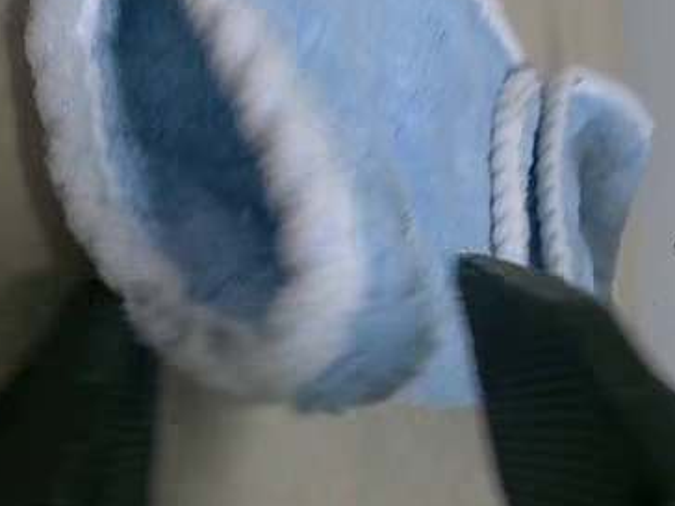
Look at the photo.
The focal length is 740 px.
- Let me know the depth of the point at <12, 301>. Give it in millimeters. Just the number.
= 76
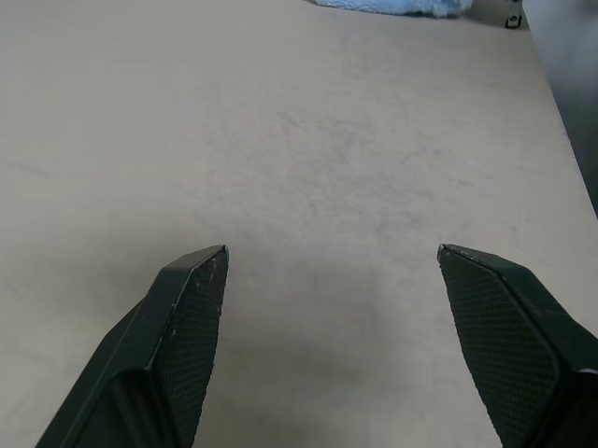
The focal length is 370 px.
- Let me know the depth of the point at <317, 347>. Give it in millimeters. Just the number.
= 129
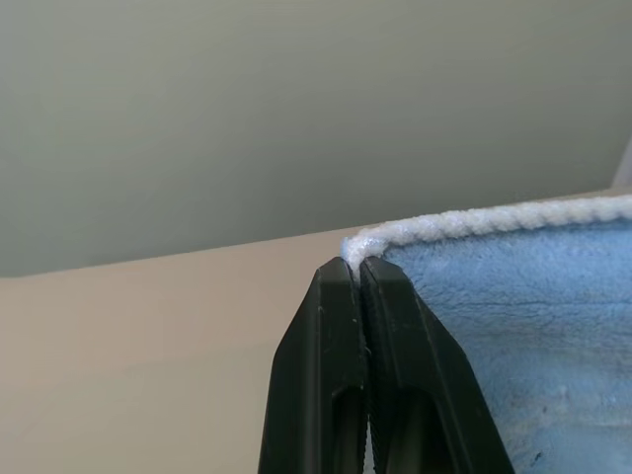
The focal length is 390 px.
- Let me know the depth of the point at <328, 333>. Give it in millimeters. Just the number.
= 67
